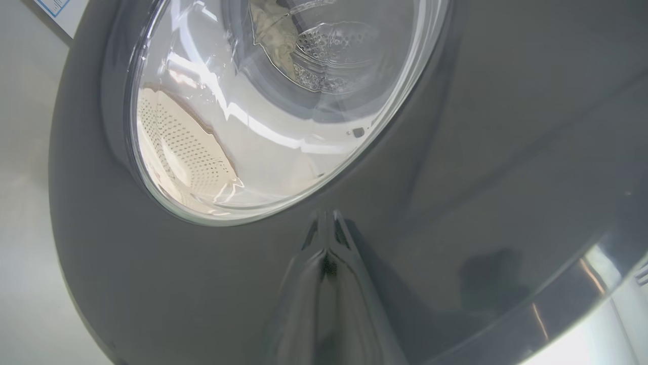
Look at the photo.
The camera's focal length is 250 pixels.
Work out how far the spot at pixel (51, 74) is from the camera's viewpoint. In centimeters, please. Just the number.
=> 41.5
